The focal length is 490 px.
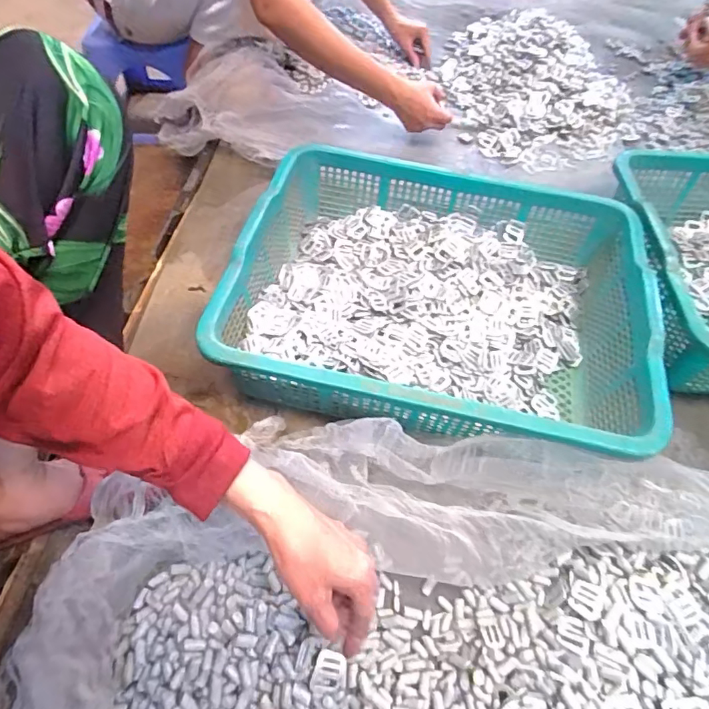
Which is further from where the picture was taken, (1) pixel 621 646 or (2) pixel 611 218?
(2) pixel 611 218

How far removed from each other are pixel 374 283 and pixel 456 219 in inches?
6.94

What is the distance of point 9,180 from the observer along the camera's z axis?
31.6cm

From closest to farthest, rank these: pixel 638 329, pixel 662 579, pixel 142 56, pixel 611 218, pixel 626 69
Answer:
pixel 662 579
pixel 638 329
pixel 611 218
pixel 142 56
pixel 626 69

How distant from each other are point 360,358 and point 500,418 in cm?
16.7

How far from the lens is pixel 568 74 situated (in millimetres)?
1010

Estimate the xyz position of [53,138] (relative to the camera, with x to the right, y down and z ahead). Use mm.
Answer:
(-198, -142, 324)

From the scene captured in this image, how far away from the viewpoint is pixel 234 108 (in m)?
0.90

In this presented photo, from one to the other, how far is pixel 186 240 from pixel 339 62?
0.38 m

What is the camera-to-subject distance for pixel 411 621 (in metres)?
0.47

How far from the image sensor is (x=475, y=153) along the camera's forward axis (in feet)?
3.15

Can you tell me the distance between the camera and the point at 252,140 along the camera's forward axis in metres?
0.84

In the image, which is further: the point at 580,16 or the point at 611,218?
the point at 580,16

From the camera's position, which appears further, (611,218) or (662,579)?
(611,218)

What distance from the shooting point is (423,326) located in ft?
2.03

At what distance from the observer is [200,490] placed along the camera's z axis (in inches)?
13.02

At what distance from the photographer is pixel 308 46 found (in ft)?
2.60

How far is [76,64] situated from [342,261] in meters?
0.42

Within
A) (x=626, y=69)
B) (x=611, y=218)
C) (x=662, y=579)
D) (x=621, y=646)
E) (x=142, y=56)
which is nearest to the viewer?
(x=621, y=646)

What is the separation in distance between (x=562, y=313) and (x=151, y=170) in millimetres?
897

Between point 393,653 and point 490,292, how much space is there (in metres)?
0.43

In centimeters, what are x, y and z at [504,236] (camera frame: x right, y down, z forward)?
(22.1, -17.4, 72.6)

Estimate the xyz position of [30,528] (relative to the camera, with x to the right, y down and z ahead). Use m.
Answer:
(-0.301, 0.162, 0.460)
